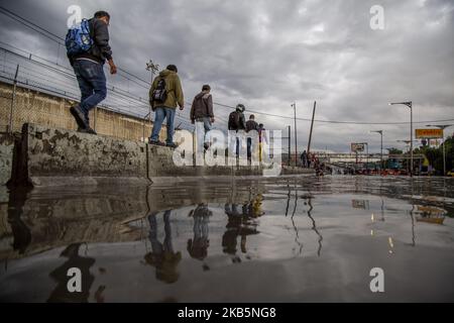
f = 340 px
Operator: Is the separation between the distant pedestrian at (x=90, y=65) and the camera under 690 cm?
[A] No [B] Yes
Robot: [B]
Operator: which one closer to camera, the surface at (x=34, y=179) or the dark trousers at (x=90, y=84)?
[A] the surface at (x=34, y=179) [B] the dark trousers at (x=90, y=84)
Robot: [A]
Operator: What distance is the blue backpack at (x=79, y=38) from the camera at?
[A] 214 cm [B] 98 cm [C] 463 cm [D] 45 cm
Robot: [C]
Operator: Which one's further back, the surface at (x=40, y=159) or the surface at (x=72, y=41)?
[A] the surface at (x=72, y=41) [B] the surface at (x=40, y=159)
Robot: [A]
